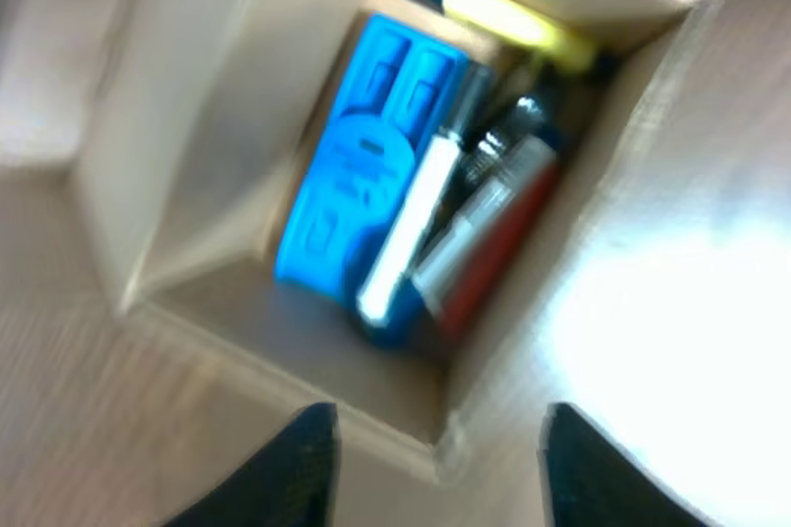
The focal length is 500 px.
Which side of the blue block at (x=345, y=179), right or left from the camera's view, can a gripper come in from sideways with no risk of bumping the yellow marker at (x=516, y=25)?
Left
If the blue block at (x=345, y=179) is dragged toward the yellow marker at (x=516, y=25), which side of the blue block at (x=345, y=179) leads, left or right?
Right
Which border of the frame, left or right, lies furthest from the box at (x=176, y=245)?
Right
